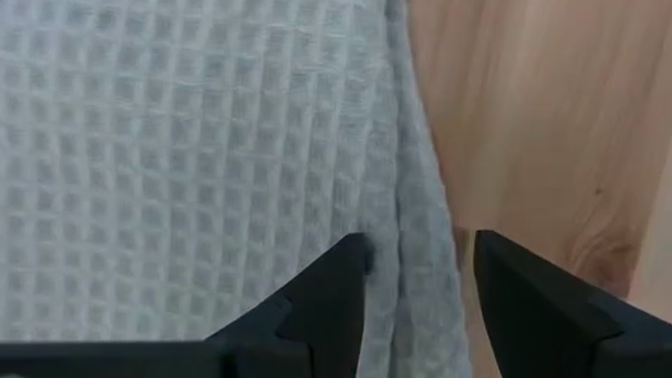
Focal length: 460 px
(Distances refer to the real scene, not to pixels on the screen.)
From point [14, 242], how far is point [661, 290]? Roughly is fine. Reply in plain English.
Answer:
distance from point [14, 242] to point [661, 290] is roughly 18 centimeters
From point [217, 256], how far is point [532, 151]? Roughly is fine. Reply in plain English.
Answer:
distance from point [217, 256] to point [532, 151] is roughly 9 centimeters
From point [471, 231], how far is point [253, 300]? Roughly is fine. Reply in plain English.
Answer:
distance from point [471, 231] to point [253, 300] is roughly 6 centimeters
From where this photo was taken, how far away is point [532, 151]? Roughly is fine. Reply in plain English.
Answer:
The estimated depth of point [532, 151] from the camera is 11 centimeters.
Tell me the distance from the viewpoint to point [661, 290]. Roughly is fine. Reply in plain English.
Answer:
The z-distance from the camera to point [661, 290] is 11 centimeters.
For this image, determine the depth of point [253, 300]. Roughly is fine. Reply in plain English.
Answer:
The camera sees point [253, 300] at a depth of 13 centimeters.
